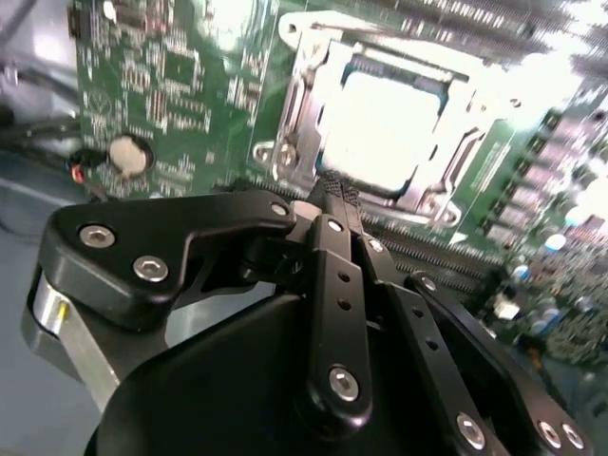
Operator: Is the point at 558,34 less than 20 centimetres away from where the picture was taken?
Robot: yes
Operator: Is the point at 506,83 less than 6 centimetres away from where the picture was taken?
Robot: no
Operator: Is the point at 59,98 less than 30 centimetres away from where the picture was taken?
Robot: yes
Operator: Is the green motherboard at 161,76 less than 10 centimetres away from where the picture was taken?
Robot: no
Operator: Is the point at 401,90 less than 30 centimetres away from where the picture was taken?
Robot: yes
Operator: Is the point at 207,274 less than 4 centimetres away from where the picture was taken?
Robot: no
